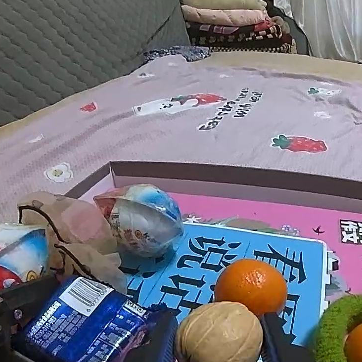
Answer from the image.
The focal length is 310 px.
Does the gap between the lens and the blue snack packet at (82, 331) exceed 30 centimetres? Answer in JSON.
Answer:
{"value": false}
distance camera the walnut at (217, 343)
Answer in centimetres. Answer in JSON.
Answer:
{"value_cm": 8.9}
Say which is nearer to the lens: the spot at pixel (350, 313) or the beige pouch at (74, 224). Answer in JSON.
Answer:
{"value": "spot at pixel (350, 313)"}
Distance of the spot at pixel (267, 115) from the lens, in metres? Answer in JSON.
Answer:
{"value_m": 0.497}
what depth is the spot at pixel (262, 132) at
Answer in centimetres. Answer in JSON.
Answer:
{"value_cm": 43.8}
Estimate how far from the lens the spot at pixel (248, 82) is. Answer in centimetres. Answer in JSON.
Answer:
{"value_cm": 72.9}
